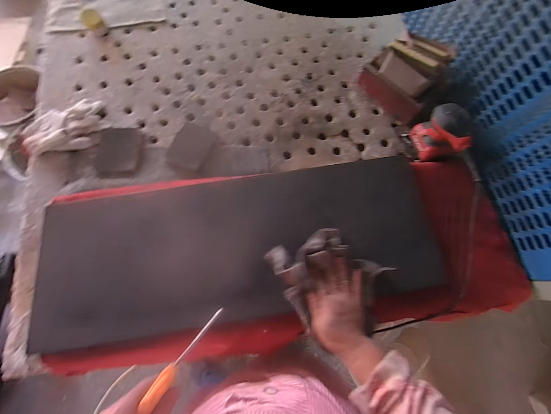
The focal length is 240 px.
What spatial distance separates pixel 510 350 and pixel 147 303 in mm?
1558

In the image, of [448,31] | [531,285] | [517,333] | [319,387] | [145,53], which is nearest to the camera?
[319,387]

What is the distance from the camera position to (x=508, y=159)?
53.1 centimetres

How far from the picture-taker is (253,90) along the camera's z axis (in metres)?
0.694

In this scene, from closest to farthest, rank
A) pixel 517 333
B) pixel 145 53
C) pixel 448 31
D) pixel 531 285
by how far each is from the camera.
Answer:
pixel 531 285, pixel 448 31, pixel 145 53, pixel 517 333

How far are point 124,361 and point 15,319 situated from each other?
0.248 meters

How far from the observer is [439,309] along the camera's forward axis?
506 millimetres

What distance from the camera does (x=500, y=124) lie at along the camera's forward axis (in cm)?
53.0

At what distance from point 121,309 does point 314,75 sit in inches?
32.07

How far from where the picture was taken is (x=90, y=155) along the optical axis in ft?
2.045

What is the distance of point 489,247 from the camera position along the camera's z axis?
507 millimetres

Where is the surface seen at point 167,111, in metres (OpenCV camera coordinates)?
(-0.303, -0.267, 0.675)

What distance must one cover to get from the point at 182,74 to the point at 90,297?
633 mm

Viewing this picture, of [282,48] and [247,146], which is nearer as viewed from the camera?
[247,146]

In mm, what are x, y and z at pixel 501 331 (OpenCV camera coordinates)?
(1072, 589, 1139)

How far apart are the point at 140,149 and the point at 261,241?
42.8cm

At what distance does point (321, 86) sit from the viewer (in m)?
0.707

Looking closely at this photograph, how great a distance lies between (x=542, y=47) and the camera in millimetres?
434

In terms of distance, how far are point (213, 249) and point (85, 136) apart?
45.3 cm

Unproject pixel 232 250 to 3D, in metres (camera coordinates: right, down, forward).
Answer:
(-0.134, 0.135, 0.752)

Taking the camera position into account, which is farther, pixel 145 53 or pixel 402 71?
pixel 145 53

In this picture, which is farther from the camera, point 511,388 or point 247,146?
point 511,388

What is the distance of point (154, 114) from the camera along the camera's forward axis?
2.200 ft
